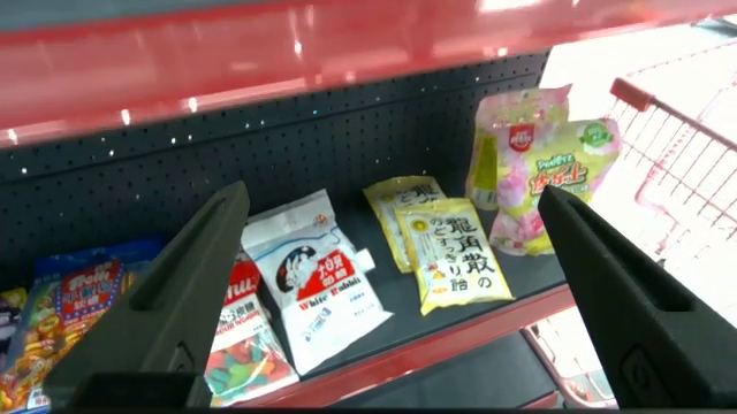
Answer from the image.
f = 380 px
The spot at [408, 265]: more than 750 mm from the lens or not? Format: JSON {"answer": false}
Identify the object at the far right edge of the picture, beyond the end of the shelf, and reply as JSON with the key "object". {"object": "shopping cart"}
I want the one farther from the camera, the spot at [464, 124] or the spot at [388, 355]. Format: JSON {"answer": "spot at [464, 124]"}
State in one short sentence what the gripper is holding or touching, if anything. The gripper does not appear to be holding anything.
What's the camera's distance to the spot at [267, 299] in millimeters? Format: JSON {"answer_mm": 514}
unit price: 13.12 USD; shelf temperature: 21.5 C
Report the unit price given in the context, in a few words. 13.12 USD
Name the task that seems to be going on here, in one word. Shopping
